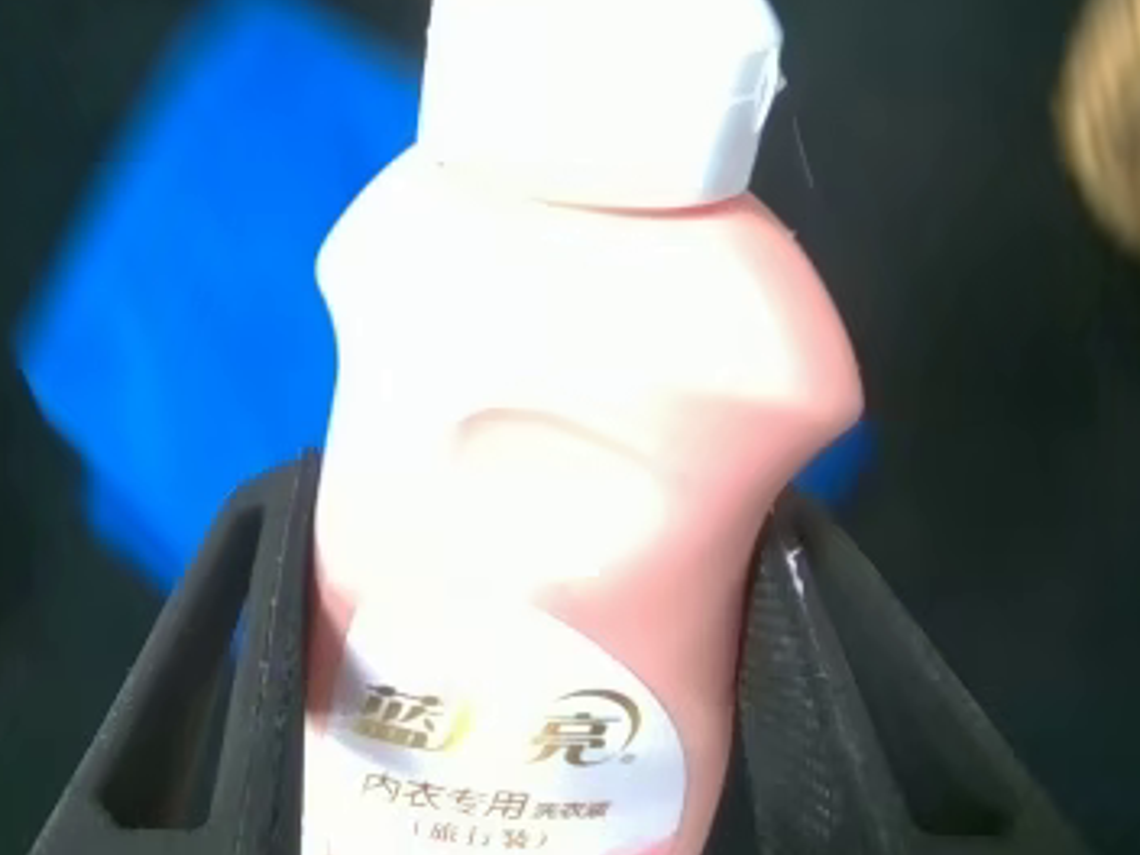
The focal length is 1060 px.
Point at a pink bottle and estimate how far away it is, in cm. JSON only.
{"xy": [597, 380], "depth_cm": 9.7}
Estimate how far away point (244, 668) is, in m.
0.10
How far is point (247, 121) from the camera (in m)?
0.21
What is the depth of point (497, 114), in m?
0.10
